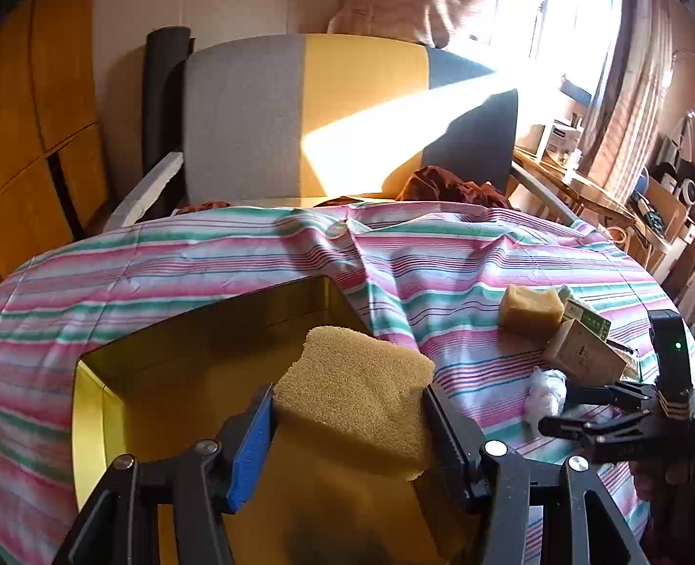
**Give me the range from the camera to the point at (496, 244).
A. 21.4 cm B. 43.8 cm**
B.

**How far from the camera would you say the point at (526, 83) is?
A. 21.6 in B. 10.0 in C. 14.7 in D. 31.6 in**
D.

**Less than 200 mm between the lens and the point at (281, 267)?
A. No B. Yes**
A.

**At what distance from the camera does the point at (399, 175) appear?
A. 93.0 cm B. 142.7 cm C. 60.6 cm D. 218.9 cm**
A.

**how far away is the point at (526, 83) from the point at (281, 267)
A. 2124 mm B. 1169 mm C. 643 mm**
B.

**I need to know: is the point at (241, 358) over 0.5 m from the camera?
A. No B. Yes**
A.

